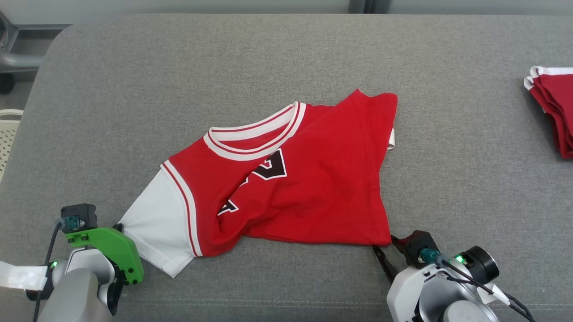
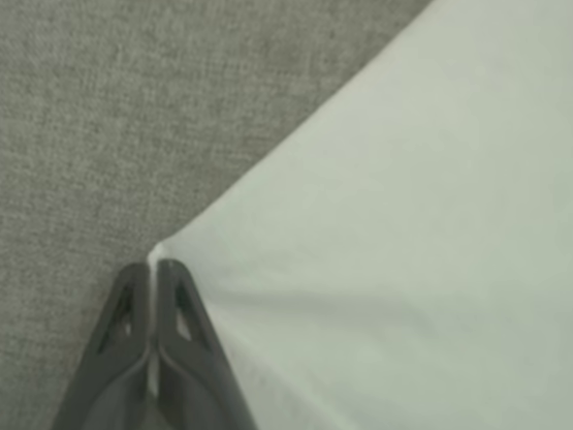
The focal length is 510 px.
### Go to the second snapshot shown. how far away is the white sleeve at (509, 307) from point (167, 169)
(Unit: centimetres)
6.4 cm

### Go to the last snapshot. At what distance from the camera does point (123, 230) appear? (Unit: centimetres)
8.8 cm

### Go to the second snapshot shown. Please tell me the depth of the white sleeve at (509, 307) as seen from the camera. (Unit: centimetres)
9.9 cm

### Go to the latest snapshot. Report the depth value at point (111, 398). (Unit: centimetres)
6.5 cm

